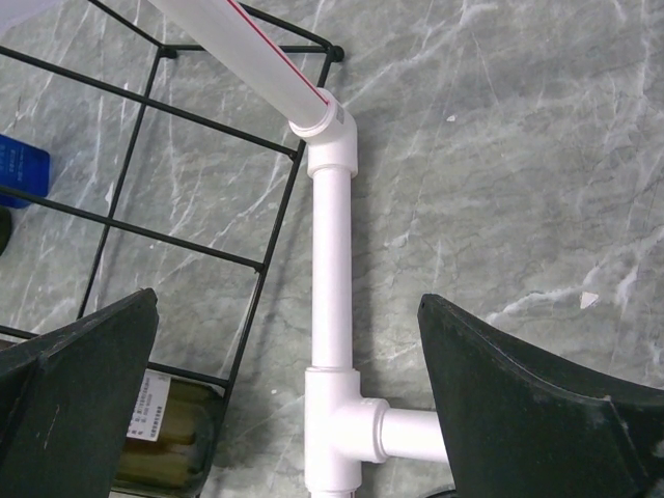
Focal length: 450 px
> Where along the depth axis is point (550, 29), counting from the camera?
A: 0.604 metres
B: 0.127 metres
C: 0.277 metres
D: 1.318 metres
C
> Tell me the distance from the camera to point (269, 460).
A: 0.179 metres
B: 0.105 metres
C: 0.523 metres
D: 0.306 metres
D
> Depth to point (110, 243), please.
A: 0.426 metres
B: 0.216 metres
C: 0.110 metres
D: 0.839 metres
A
> does point (193, 183) sit closer to the lens than point (143, 91) does
A: No
B: Yes
B
> quick q: point (145, 204) under 0.26 metres from the cam?
A: No
B: Yes
A
